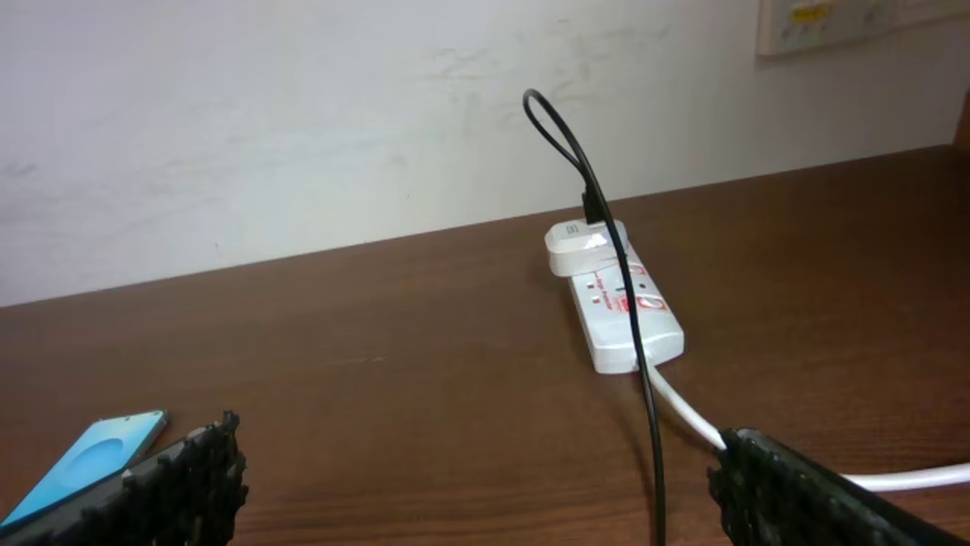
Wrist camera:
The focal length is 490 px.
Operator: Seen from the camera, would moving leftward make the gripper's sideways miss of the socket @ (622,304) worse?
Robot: yes
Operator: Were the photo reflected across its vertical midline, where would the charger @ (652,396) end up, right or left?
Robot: left
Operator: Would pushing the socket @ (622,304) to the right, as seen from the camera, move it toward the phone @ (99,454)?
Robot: no
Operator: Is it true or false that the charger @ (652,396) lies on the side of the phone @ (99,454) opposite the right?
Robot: false
